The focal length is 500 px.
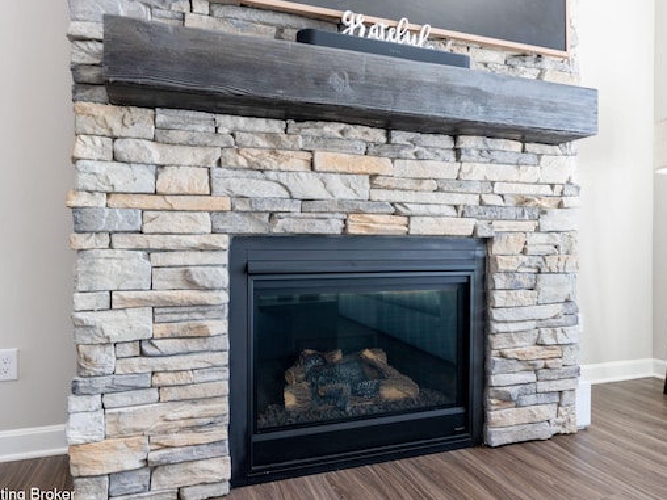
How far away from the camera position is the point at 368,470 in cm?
184

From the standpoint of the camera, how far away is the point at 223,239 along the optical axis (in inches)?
64.3

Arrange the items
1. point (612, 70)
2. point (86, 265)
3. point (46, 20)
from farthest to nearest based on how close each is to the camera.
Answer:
point (612, 70) → point (46, 20) → point (86, 265)

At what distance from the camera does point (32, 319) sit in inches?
76.1

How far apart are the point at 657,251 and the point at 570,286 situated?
1264 millimetres

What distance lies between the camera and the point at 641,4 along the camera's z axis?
9.51 feet

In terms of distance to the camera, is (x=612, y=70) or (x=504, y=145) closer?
(x=504, y=145)

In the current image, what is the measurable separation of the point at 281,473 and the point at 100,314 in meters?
0.83

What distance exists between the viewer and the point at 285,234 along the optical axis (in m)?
1.71

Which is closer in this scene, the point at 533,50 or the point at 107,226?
the point at 107,226

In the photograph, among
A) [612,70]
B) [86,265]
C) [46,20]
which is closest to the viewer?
[86,265]

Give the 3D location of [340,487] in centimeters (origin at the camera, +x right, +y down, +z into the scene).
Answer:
(3, 81, 171)

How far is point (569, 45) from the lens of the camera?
82.6 inches

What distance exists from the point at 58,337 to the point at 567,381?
6.88 ft

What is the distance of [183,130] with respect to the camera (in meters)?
1.59

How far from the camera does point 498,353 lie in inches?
79.3

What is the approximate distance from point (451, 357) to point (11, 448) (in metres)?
1.73

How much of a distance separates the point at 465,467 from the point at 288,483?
66 centimetres

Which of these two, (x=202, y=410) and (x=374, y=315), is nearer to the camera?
(x=202, y=410)

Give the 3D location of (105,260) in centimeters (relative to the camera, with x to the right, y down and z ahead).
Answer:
(-69, 3, 153)

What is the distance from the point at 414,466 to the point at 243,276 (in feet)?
3.13

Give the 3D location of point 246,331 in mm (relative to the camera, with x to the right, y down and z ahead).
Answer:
(-299, 279, 1721)

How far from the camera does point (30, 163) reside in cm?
191
